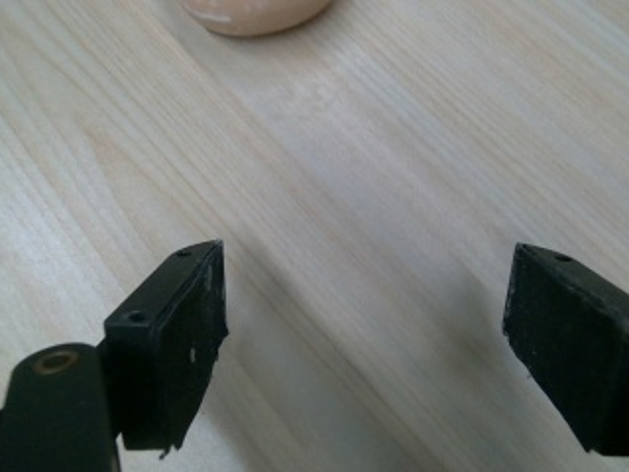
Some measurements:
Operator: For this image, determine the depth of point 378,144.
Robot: 12.4 centimeters
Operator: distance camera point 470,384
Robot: 11.0 centimeters
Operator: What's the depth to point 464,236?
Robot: 11.9 centimeters
